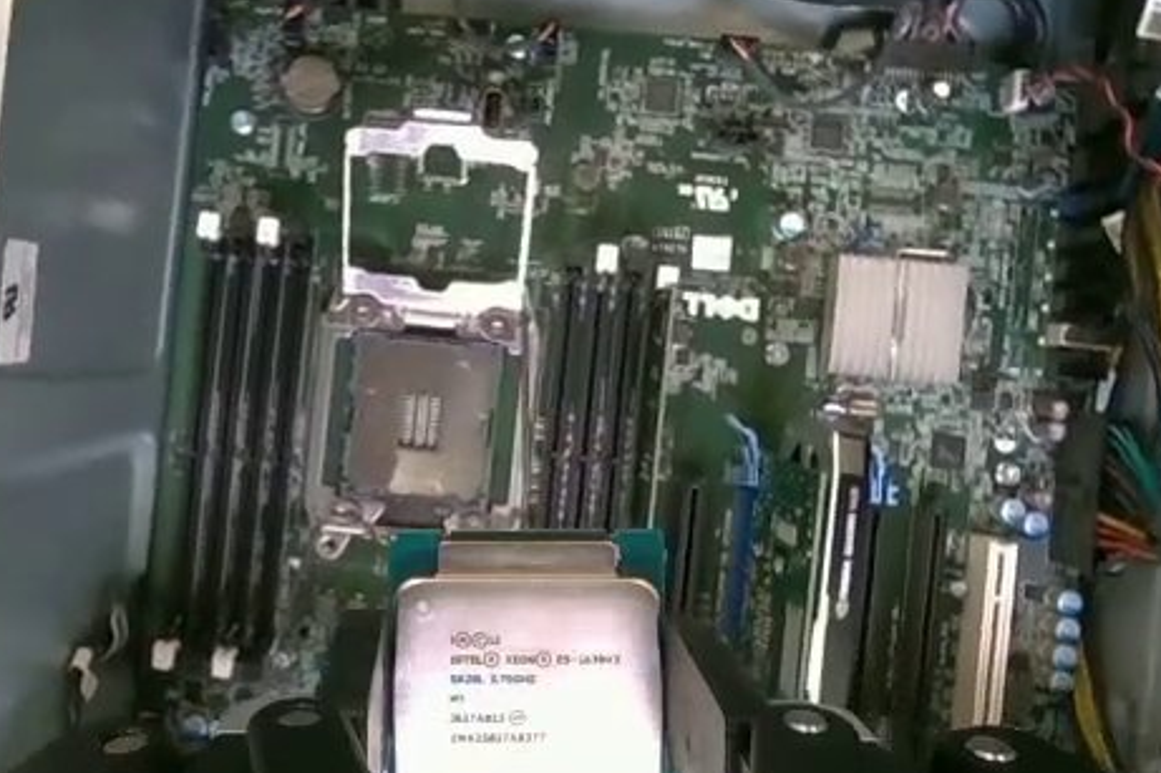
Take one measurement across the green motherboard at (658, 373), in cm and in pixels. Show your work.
True size ≈ 30.5 cm
Endpoints: (176, 359), (1054, 385)
Apparent size = √((1054 − 176)² + (385 − 359)²) = 878 px
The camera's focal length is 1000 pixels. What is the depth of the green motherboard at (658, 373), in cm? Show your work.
Distance = focal length × true size ÷ apparent size = 1000 × 30.5 ÷ 878 = 34.7 cm
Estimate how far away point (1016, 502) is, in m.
0.335
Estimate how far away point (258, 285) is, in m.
0.348
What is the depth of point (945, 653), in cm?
33.5
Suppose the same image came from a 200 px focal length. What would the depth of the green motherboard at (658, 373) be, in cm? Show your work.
Distance = focal length × true size ÷ apparent size = 200 × 30.5 ÷ 878 = 6.9 cm
